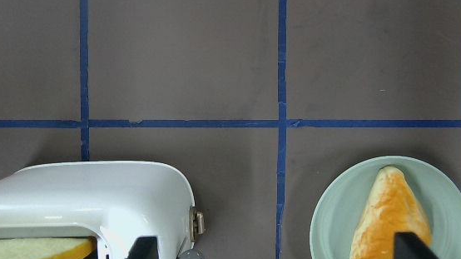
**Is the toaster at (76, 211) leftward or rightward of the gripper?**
left

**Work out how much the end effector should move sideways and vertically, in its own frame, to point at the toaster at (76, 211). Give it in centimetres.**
left: 15.3, then down: 4.7

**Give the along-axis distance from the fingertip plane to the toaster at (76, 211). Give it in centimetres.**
15.9

